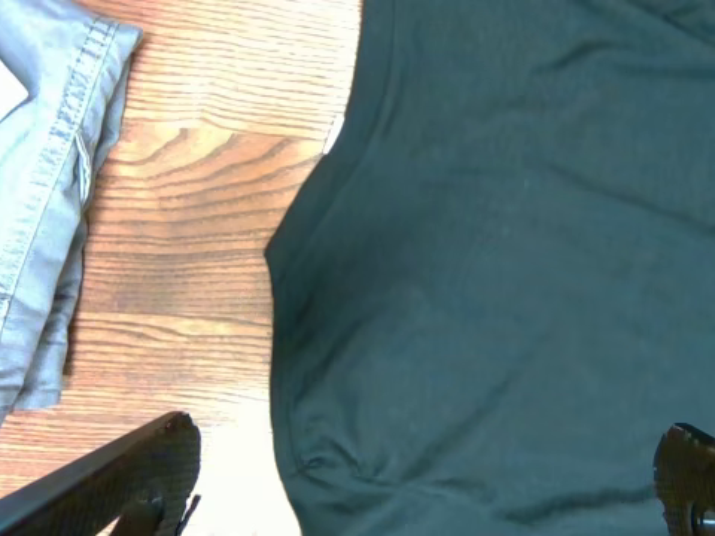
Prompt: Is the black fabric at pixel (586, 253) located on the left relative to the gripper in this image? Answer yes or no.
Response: no

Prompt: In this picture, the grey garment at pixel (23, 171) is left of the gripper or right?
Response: left

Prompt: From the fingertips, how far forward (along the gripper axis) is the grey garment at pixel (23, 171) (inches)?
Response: 6.6 inches

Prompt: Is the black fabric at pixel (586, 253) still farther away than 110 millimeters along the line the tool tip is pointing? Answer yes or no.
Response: yes

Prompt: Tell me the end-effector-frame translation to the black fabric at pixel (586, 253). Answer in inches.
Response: right by 4.5 inches, down by 2.9 inches, forward by 10.0 inches

